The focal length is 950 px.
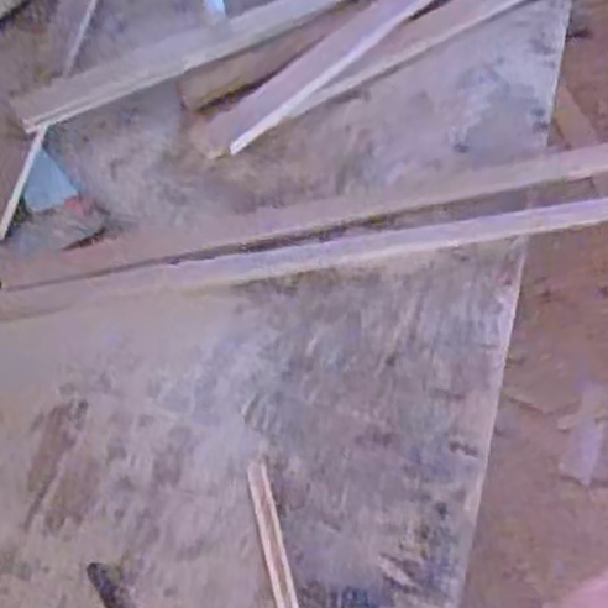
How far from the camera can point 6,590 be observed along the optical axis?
54.5 centimetres

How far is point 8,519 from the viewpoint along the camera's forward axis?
572 mm

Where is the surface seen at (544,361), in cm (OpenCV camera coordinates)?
(42.7, 10.2, 166.5)

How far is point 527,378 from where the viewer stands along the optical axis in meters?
1.64

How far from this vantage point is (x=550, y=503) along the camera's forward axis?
1521 mm

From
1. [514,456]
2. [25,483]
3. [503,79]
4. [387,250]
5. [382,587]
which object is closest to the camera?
[382,587]

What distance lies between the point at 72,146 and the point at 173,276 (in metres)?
0.15

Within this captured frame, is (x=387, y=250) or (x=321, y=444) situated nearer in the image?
(x=321, y=444)

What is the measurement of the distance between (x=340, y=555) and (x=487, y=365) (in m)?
0.17

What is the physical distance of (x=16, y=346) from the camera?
0.64 metres

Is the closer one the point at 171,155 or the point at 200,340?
the point at 200,340

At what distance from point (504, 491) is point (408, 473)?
1.00 meters

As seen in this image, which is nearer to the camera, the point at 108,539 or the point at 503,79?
the point at 108,539

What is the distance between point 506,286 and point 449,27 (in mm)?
279

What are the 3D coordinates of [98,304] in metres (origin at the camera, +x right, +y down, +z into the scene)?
(-0.140, 0.001, 0.655)

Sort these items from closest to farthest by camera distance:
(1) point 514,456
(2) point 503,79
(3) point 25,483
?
1. (3) point 25,483
2. (2) point 503,79
3. (1) point 514,456

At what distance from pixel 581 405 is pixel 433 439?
3.600 feet

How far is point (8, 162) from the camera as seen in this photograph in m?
0.73

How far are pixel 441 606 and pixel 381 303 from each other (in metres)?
0.22

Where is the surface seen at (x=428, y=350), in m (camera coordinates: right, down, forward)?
(0.085, 0.032, 0.641)

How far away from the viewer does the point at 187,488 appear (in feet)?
1.91

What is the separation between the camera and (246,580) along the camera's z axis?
53.8cm

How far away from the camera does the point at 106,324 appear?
0.65 meters
